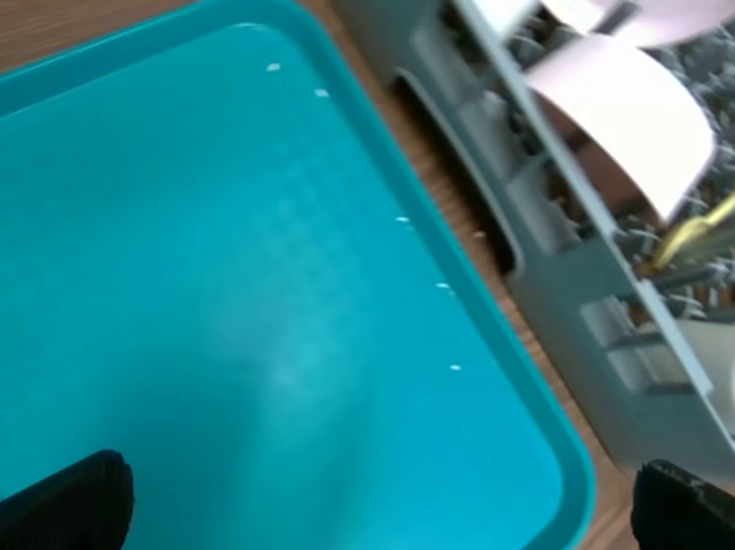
### How far from the tips of my gripper is the teal tray located at (176, 289)?
(A) 244 millimetres
(B) 135 millimetres
A

### Distance of the grey rack located at (580, 291) from the lens?
(A) 185 millimetres
(B) 305 millimetres
(C) 503 millimetres
B

### Where does the grey rack located at (580, 291) sit laterally compared with the fingertips?
(A) left 113 millimetres
(B) right 113 millimetres
B

